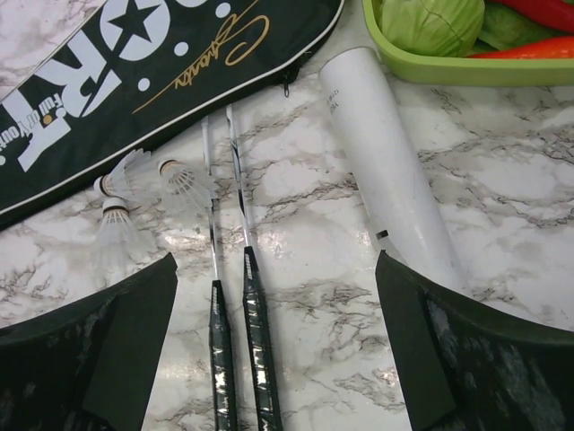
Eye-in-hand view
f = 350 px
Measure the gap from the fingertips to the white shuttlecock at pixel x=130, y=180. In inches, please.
13.4
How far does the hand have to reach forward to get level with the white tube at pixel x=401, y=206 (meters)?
0.134
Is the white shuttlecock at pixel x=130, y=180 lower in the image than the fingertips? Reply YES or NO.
NO
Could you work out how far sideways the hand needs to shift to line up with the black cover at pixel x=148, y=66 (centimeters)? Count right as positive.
-16.3
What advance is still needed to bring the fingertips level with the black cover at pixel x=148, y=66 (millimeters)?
334
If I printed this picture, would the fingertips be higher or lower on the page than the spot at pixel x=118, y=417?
higher
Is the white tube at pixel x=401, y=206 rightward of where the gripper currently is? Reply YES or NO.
YES
